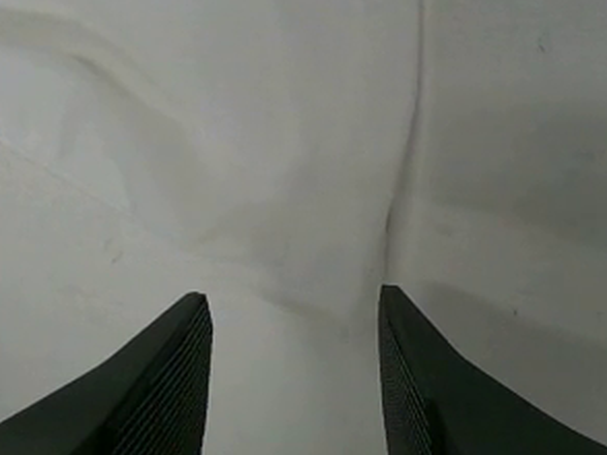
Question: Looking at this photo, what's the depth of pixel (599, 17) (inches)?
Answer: 5.4 in

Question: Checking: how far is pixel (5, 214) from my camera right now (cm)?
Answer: 25.0 cm

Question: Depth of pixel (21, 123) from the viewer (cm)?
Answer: 23.6 cm

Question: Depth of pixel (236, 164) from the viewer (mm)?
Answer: 192 mm

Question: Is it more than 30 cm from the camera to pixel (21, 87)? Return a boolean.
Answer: false

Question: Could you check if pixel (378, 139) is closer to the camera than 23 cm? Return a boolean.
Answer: true

